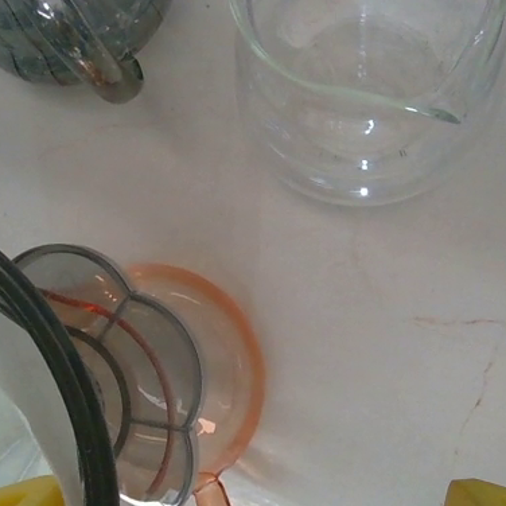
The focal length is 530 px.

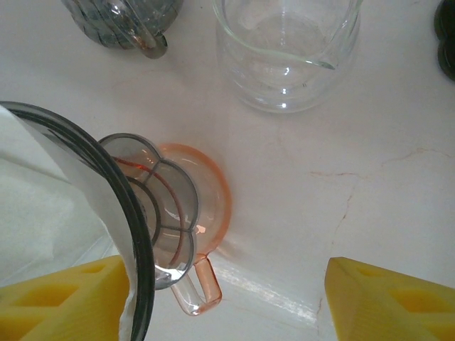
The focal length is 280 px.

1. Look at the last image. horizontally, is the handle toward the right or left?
left
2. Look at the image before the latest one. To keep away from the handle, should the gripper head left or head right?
right
